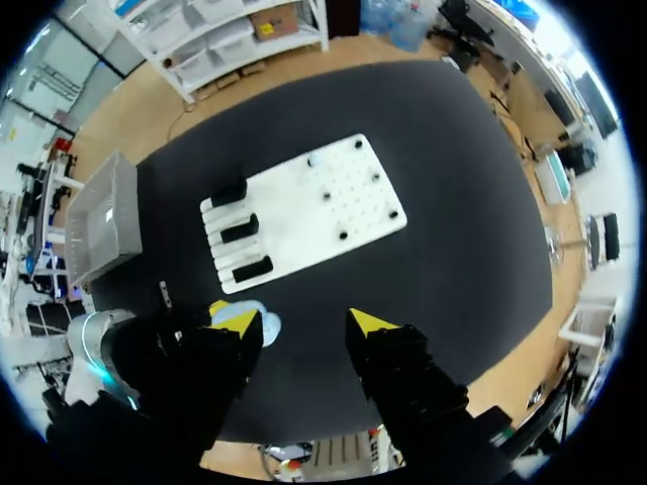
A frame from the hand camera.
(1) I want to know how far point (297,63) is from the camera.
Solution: 122.2 centimeters
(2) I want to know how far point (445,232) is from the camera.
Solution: 29.0 centimeters
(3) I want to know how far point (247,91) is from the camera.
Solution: 123.4 centimeters
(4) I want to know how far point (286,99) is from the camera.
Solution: 34.2 centimeters
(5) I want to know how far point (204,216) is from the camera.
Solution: 32.2 centimeters
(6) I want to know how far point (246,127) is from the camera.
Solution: 34.3 centimeters
